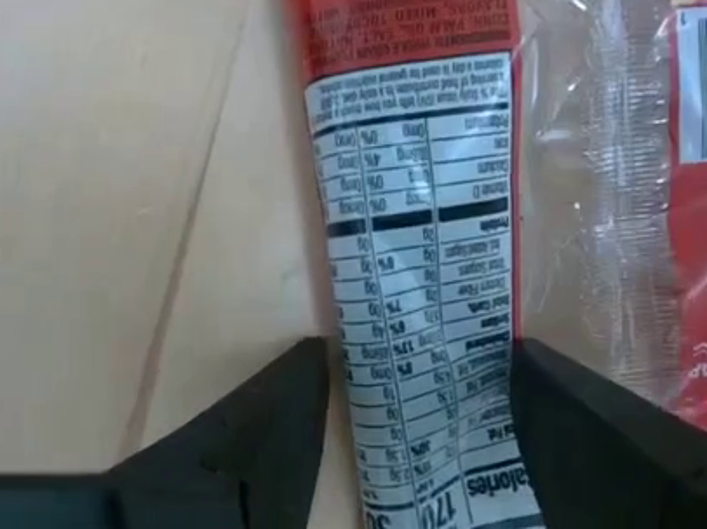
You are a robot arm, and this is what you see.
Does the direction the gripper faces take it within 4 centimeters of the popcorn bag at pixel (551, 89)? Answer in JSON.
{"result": false}

